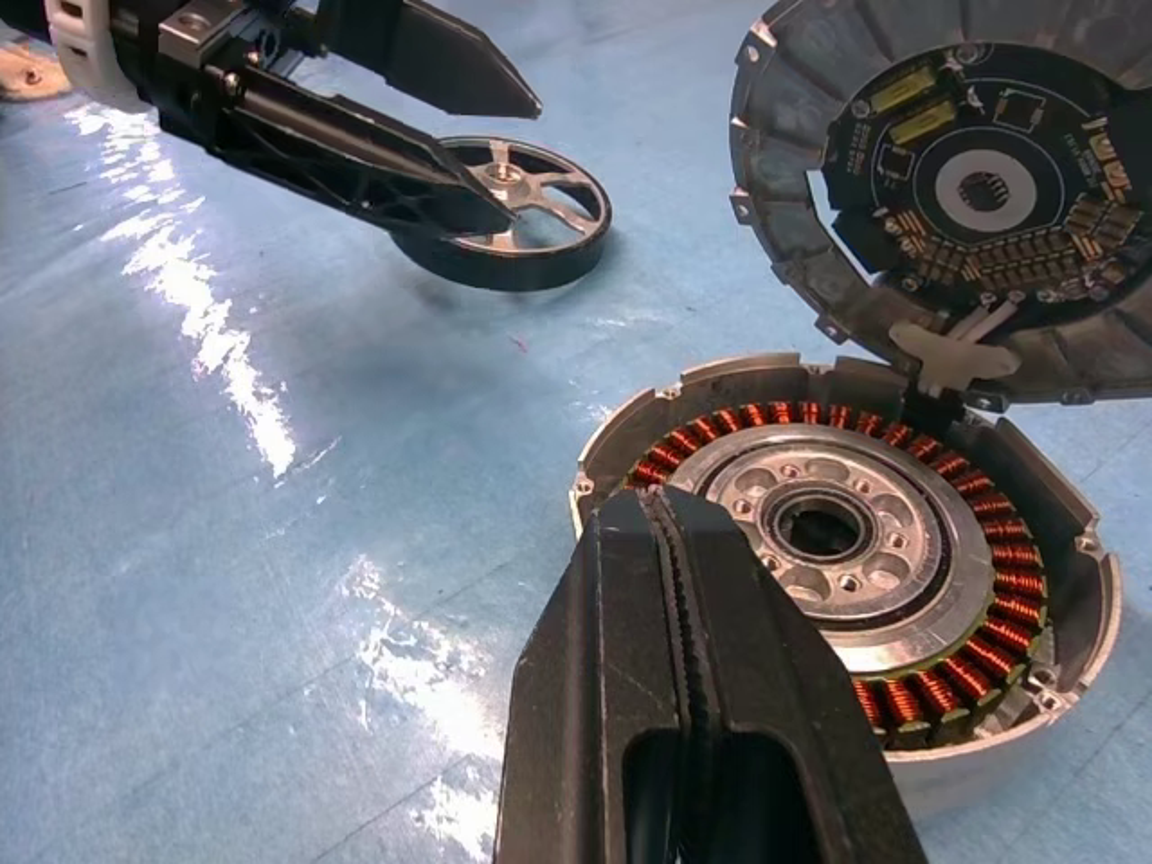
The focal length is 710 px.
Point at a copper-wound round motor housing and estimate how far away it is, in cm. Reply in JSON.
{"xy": [965, 598], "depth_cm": 12.2}
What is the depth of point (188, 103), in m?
0.18
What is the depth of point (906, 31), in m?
0.11
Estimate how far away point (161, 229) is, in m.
0.31
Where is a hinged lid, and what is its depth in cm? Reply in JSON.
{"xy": [978, 247], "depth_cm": 12.7}
